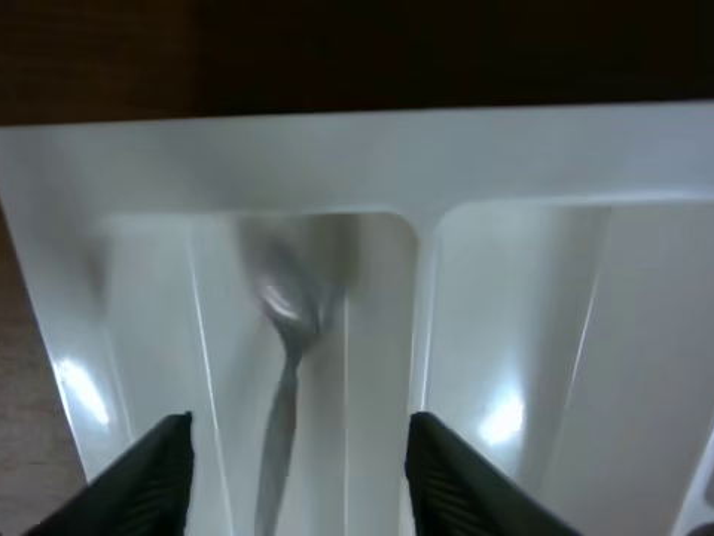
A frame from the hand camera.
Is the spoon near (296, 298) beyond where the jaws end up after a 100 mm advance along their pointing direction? No.
